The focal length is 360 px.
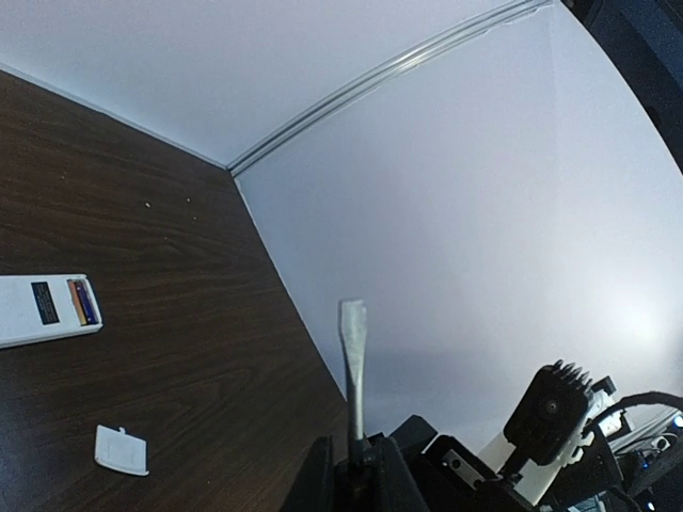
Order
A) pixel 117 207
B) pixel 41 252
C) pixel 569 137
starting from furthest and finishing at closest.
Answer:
1. pixel 569 137
2. pixel 117 207
3. pixel 41 252

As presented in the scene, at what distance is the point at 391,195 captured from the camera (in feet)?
2.45

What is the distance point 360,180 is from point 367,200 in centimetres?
4.7

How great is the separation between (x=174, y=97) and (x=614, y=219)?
893 millimetres

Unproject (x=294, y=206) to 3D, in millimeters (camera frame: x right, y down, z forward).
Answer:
(-128, -136, 796)

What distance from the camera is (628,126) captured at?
2.033ft

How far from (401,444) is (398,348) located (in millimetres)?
562

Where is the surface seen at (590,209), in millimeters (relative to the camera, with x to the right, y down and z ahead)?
(511, -122, 643)

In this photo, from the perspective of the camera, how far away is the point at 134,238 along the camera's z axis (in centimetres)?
38.4

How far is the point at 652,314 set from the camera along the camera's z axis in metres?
0.59

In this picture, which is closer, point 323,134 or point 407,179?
point 407,179

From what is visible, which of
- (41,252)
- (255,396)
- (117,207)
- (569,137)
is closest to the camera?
(41,252)

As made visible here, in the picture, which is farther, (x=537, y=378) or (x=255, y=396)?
(x=255, y=396)

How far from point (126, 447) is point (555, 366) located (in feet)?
1.04

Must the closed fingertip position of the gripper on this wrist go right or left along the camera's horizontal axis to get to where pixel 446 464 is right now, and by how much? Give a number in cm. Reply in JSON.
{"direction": "right", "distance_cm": 5.8}

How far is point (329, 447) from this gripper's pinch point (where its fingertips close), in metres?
0.01

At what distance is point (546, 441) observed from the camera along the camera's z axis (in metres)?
0.15

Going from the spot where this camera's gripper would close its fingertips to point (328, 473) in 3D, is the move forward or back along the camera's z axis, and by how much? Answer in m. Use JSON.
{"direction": "back", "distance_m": 0.020}

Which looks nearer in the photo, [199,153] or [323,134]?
[199,153]

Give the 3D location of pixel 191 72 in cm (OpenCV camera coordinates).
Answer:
(-25.9, -31.7, 48.7)

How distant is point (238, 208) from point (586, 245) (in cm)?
73.5

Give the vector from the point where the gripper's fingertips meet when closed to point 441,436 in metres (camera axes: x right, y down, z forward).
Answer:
(0.057, 0.056, 0.115)

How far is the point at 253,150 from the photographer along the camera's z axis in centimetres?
79.8

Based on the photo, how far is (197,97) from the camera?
1.802ft

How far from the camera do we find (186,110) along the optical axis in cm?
55.7

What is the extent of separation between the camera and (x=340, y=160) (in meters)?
0.78

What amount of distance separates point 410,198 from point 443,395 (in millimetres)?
417
